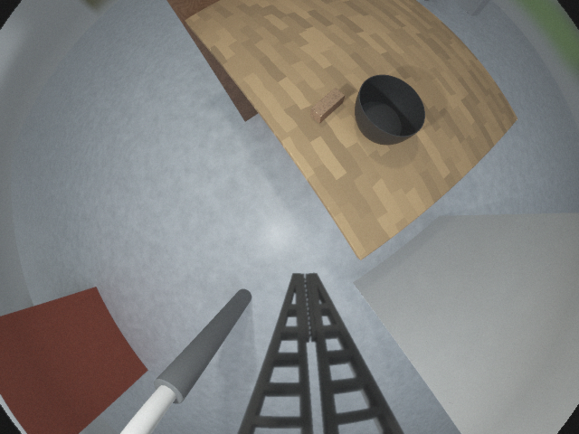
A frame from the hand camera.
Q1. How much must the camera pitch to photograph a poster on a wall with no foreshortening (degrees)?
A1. 86

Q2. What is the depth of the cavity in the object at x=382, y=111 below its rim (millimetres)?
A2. 70

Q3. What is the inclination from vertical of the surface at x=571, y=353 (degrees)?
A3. 0

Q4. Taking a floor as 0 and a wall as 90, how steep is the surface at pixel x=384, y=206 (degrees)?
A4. 0

